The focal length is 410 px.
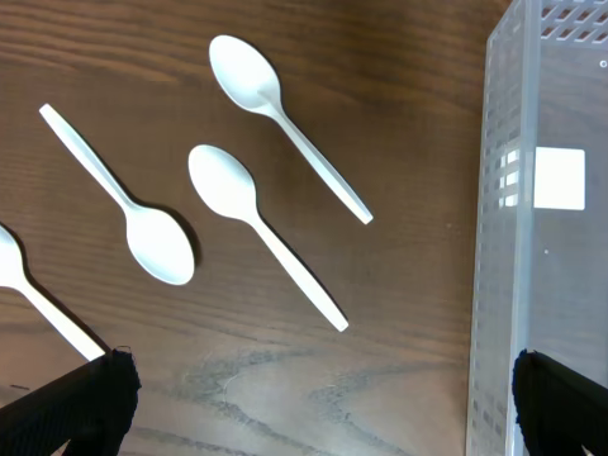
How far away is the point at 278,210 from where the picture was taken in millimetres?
298

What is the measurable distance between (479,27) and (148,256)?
0.298 m

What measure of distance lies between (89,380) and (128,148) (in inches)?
9.99

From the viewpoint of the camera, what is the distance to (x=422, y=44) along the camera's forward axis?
0.304m

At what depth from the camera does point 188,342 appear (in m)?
0.294

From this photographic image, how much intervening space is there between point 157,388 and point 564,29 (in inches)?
15.22

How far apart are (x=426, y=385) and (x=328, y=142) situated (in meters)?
0.189

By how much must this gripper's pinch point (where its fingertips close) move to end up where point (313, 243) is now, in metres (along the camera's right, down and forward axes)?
(0.004, -0.022, 0.201)

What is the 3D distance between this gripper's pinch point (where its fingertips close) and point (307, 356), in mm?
206

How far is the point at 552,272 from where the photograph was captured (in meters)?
0.292

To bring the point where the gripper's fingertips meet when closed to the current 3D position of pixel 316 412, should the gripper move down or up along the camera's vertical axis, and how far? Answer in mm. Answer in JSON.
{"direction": "down", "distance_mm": 97}

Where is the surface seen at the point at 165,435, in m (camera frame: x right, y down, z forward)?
(-0.097, 0.146, 0.291)

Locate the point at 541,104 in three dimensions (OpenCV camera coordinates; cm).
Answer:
(17.8, -9.3, 29.9)

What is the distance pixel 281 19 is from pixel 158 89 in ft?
0.342

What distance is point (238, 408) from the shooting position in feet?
0.956

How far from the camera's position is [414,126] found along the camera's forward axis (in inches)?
11.83

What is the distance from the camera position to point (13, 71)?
0.306 m

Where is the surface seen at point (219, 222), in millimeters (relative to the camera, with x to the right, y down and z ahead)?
(-60, -4, 298)

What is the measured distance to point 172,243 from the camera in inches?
11.62

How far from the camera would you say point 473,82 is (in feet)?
0.990

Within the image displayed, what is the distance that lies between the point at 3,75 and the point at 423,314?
351 millimetres

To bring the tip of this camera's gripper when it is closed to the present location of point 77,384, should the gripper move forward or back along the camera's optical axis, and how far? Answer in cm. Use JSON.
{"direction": "back", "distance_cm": 1.9}
